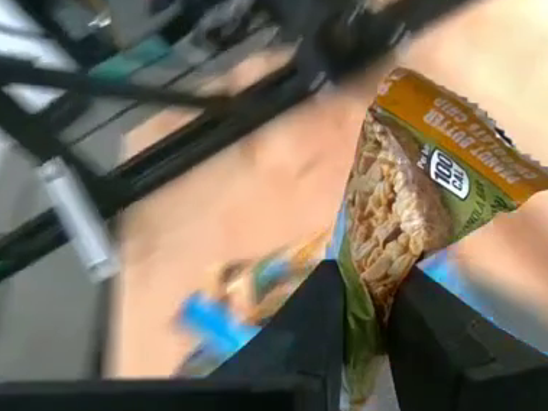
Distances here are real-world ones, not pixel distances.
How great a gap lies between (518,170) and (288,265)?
1.088ft

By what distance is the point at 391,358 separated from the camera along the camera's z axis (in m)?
0.088

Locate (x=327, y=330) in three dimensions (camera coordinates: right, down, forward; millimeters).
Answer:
(8, 18, 69)

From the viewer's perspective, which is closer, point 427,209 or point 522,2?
point 427,209

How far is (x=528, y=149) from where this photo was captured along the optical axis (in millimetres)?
372

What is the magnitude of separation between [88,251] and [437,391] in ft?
1.820

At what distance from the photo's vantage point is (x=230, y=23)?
37.6cm

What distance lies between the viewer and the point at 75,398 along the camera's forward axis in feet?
0.116

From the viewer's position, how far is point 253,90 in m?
0.616

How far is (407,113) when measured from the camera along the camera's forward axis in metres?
0.092

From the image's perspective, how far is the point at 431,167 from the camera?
0.284 ft

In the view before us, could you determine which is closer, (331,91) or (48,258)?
(331,91)

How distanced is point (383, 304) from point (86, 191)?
1.875 ft

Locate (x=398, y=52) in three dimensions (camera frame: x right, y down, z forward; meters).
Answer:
(0.149, -0.182, 0.546)

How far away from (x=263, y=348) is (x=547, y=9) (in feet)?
1.781

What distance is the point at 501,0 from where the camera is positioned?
51.2cm

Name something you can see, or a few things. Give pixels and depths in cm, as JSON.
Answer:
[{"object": "bar", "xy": [369, 267], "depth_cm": 9.0}]
